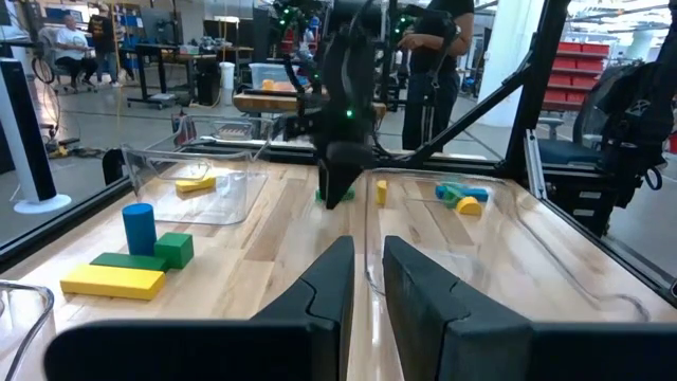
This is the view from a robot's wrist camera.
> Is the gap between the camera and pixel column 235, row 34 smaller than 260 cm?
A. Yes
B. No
B. No
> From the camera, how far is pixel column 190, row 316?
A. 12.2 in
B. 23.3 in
A. 12.2 in
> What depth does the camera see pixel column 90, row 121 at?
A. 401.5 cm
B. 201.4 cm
A. 401.5 cm
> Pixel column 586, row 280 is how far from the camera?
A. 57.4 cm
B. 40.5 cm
B. 40.5 cm
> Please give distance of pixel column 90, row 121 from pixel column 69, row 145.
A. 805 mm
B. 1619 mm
A. 805 mm
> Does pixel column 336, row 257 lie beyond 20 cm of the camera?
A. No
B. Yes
A. No
